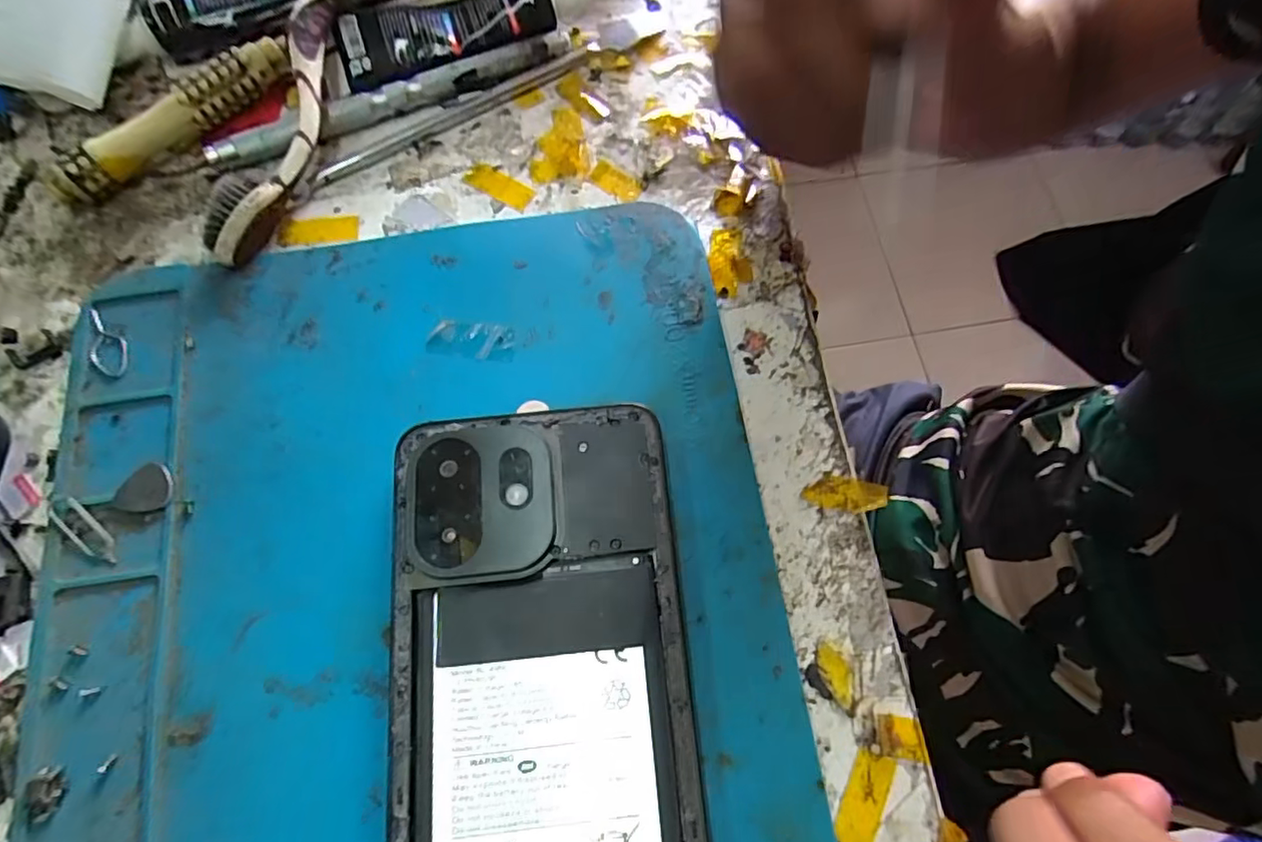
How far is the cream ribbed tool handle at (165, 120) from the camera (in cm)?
20.2
